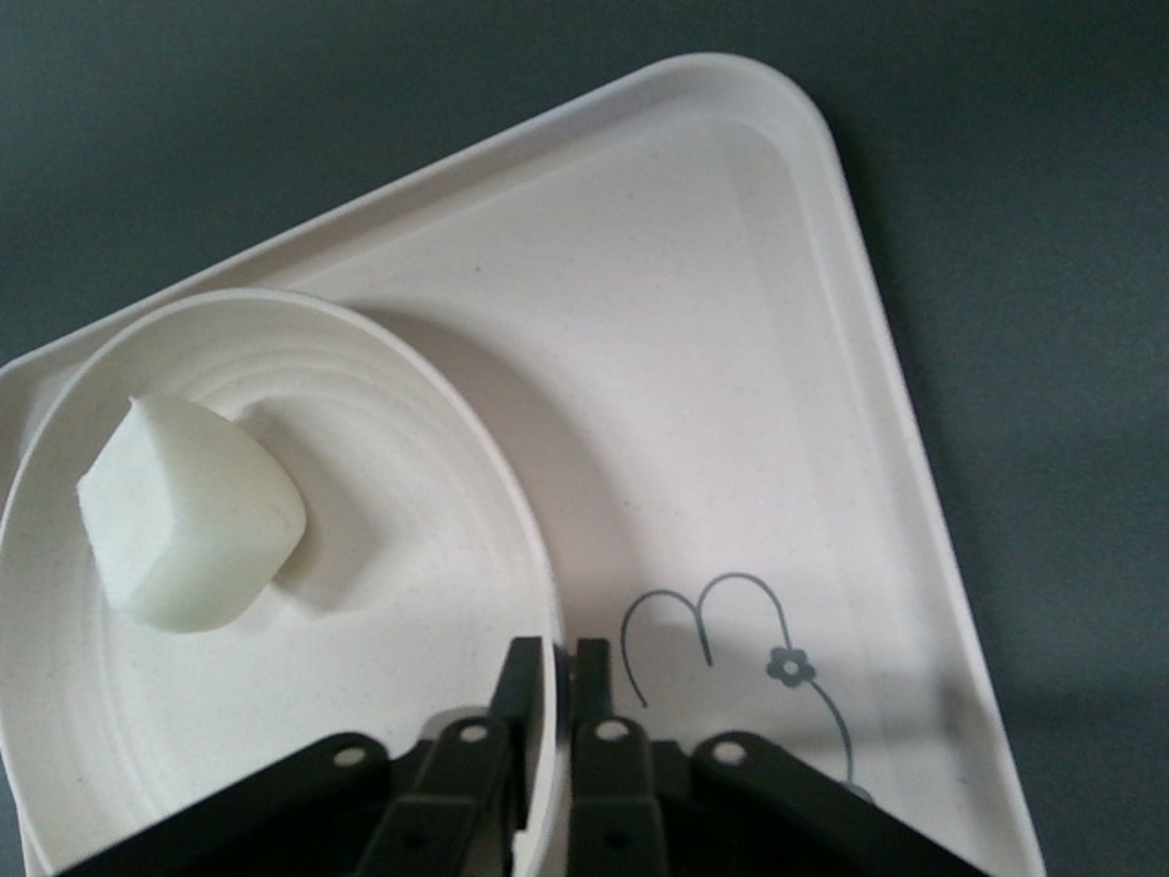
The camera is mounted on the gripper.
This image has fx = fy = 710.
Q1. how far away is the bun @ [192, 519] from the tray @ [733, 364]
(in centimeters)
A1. 13

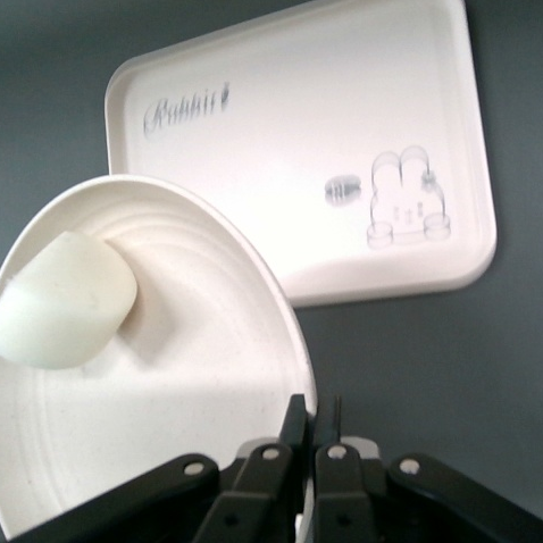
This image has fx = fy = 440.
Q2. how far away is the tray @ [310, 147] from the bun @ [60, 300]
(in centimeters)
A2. 21

